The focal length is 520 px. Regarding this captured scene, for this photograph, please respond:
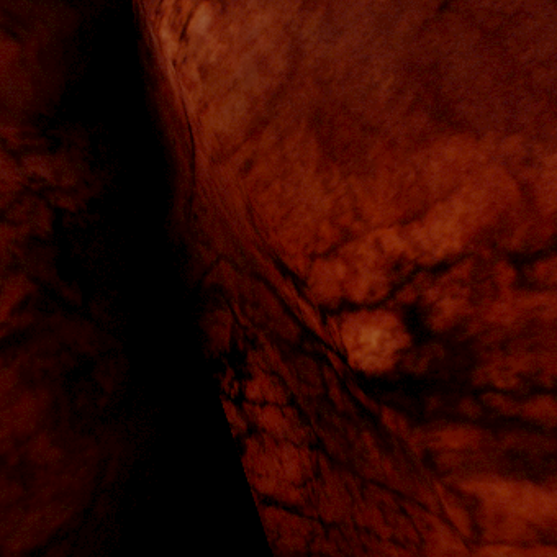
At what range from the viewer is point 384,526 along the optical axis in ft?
16.2

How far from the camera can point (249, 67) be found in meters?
3.96

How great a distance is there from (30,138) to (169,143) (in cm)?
167

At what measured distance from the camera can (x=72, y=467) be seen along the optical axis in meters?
5.53

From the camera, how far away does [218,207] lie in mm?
5394

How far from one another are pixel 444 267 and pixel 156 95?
14.5 feet

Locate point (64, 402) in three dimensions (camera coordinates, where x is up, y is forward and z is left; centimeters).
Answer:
(-114, 530, 207)

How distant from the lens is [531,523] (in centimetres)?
349

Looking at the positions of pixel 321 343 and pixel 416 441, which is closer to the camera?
pixel 416 441

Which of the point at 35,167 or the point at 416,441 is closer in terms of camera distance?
the point at 416,441

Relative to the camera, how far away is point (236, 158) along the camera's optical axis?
4.13 m

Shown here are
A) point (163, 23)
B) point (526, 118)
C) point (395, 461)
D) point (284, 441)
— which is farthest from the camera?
point (284, 441)

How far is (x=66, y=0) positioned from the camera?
17.0ft

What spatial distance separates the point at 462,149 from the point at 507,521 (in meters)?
2.34

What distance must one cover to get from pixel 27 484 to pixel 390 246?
401 centimetres

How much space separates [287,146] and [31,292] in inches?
112

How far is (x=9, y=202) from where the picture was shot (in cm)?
476

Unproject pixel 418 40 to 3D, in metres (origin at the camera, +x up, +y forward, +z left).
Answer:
(1.61, 3.32, -0.94)

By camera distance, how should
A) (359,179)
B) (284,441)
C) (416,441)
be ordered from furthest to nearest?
(284,441) > (416,441) > (359,179)

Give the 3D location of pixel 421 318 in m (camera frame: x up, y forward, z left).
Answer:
(-0.23, 3.52, -0.93)

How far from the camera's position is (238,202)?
4.59 m

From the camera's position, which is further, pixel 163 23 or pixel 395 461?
pixel 163 23

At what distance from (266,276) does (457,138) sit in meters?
2.36
